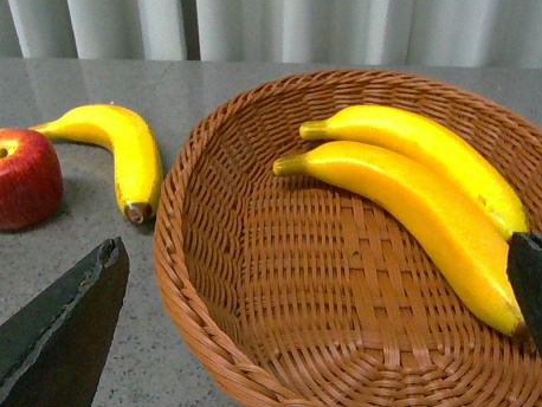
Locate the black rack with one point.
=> I can't answer that: there isn't a black rack in the photo.
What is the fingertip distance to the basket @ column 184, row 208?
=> 0.176 metres.
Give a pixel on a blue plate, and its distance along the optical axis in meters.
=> I don't see the blue plate anywhere in the frame.
